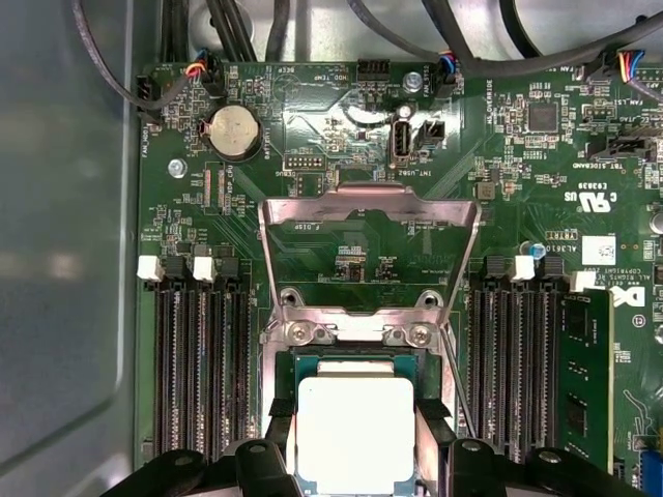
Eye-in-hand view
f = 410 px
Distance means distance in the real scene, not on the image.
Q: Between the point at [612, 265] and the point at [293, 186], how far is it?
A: Approx. 13.1 centimeters
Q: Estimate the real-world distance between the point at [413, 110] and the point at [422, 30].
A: Approx. 4.4 centimeters
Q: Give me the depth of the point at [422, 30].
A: Approx. 17.8 centimeters
